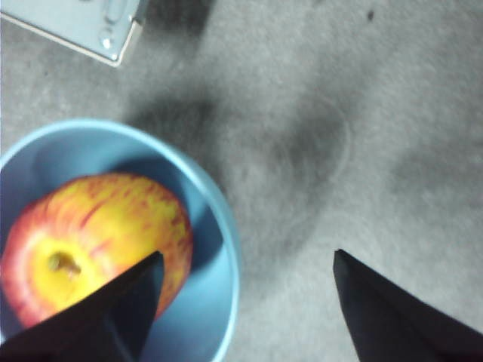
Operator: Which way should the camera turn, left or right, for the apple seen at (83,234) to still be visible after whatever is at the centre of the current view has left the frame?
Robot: Left
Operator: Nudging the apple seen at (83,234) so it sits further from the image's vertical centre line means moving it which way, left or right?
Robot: Left
